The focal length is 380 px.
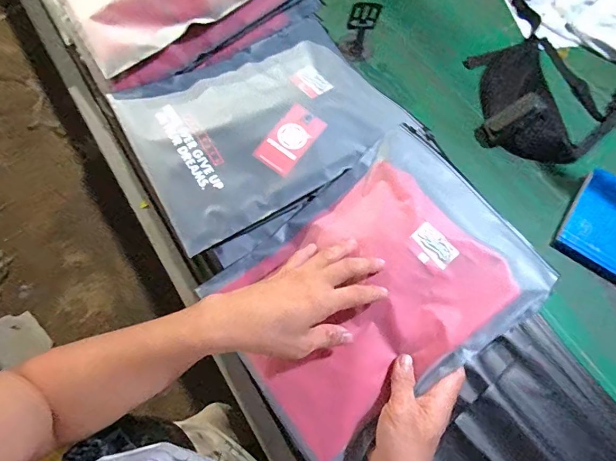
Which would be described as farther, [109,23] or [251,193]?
[109,23]

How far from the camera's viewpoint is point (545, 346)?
58.3 centimetres

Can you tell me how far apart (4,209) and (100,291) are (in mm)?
627

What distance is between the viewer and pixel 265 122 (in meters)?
0.469

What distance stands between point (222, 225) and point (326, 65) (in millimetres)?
265

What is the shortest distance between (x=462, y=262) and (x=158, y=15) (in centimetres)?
48.7

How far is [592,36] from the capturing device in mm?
832

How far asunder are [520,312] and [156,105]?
0.492 m

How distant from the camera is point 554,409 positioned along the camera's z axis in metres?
0.548

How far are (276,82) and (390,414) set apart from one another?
41.1 cm

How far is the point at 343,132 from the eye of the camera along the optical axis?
0.471m

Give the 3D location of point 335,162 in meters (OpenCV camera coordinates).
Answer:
(0.034, -0.083, 0.463)

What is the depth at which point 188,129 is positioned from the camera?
0.462m

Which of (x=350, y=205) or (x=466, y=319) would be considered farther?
(x=350, y=205)

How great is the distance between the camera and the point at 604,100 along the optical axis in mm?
779

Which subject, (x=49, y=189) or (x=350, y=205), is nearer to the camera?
(x=350, y=205)

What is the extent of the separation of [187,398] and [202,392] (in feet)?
0.166

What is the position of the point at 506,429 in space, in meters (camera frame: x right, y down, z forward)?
(0.287, 0.287, 0.541)

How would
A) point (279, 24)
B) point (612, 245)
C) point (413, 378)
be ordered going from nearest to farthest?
point (413, 378)
point (279, 24)
point (612, 245)

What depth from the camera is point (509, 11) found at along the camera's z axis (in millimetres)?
867

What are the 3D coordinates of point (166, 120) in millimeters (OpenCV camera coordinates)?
(-175, -137, 471)

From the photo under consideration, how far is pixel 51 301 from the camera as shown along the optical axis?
148.2 centimetres

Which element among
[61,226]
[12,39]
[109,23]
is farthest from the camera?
[12,39]
